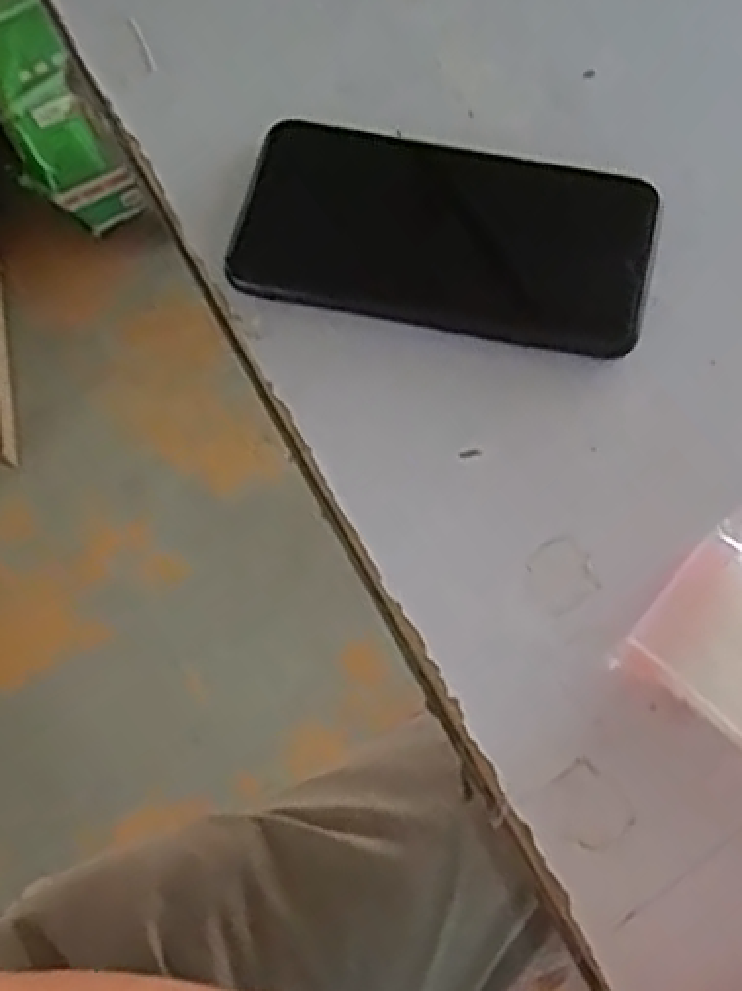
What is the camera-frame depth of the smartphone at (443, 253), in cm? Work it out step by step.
Opposite edges: (242, 201), (652, 272)
Real size across the line of sight ≈ 16.0 cm
Apparent size = √((652 - 242)² + (272 - 201)²) = 416 px
Focal length ≈ 1100 px
Depth = focal length × real size / apparent size = 1100 × 16.0 / 416 = 42.3 cm
